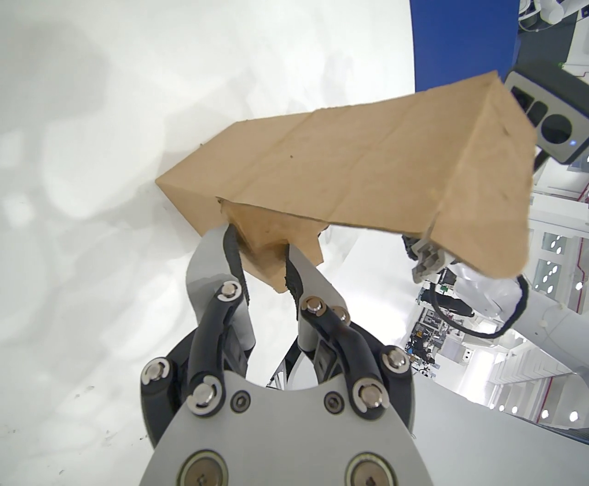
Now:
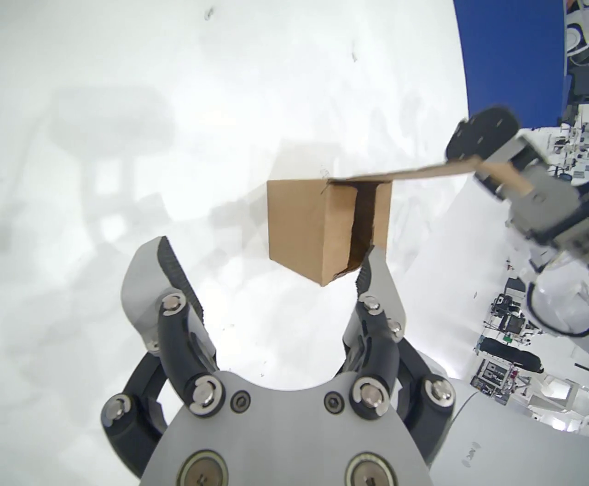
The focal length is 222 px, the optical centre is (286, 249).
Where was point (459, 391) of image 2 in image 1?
hidden
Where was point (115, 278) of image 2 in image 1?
out of view
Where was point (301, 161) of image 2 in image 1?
[158, 142]
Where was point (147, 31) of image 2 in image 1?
out of view
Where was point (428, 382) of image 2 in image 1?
on the gripper
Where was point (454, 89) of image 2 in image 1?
[397, 39]
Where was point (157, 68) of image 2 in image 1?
out of view
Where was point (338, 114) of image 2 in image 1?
[220, 64]
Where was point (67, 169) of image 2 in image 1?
out of view
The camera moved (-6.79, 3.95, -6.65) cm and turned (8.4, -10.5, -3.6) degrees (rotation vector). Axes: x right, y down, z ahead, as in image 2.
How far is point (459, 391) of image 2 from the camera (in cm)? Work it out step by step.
Match in image 1: hidden, so can't triangulate
Estimated depth ≈ 38.2 cm
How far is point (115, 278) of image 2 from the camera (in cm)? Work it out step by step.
Match in image 1: out of view, so can't triangulate
Estimated depth ≈ 15.7 cm
